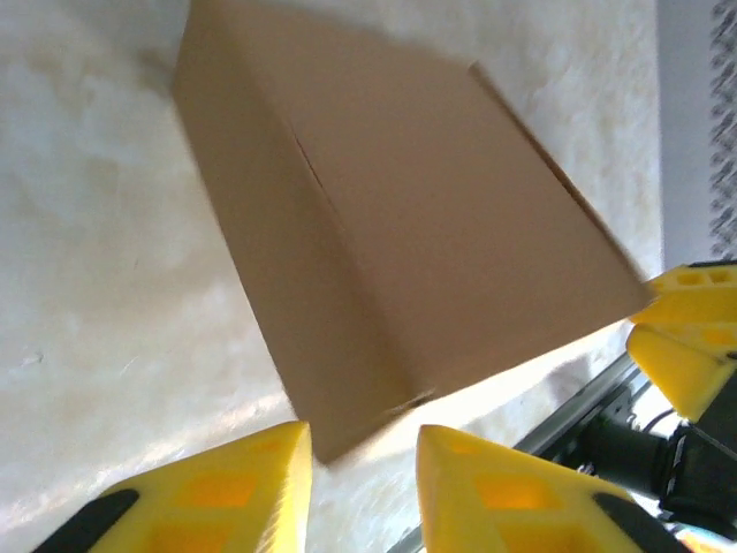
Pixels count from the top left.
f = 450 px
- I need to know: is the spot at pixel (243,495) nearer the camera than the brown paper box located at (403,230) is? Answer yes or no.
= yes
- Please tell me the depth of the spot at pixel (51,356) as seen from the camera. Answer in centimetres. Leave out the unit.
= 16
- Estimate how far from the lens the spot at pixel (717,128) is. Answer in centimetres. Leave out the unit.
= 57
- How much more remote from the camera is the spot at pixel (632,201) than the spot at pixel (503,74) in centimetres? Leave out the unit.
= 18
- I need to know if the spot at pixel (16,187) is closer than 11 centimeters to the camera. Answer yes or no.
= no
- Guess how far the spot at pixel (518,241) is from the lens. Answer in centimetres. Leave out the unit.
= 15
